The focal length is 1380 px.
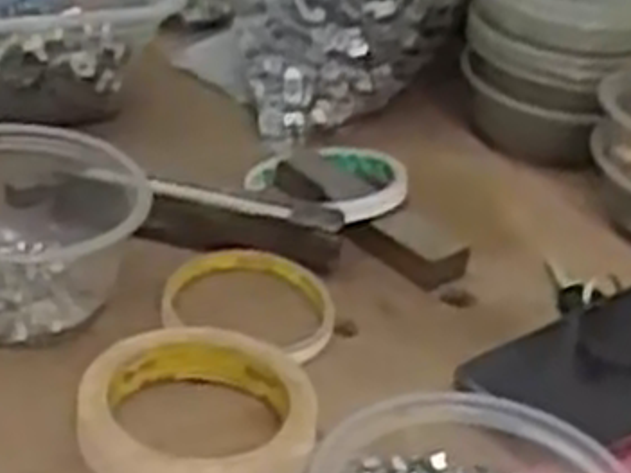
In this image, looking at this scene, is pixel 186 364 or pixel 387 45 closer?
pixel 186 364

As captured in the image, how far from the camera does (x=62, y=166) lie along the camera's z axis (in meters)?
0.675

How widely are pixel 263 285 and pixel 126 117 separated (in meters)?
0.174

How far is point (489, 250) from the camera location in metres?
0.737

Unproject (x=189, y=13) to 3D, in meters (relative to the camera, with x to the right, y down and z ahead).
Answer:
(-0.084, -0.147, 0.916)

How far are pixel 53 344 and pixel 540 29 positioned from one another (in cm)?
33.2

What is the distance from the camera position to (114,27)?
0.749 m

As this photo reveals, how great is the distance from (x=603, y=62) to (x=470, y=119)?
0.328 feet

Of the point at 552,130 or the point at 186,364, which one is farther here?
the point at 552,130

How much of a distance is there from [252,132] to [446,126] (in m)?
0.117

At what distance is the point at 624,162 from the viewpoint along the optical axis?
73.9cm

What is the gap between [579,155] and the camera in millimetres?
811

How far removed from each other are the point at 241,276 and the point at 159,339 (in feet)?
0.315

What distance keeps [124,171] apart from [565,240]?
0.815ft

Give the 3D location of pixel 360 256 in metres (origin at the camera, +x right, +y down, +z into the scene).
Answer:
(0.023, 0.010, 0.698)

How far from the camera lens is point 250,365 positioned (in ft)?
1.978

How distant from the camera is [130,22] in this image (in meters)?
0.750

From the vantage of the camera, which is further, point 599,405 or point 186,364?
point 599,405

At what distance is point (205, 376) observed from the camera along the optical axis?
0.602m

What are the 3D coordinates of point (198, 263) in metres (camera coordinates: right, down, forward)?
(-0.058, 0.013, 0.680)

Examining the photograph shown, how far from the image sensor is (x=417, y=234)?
28.34 inches
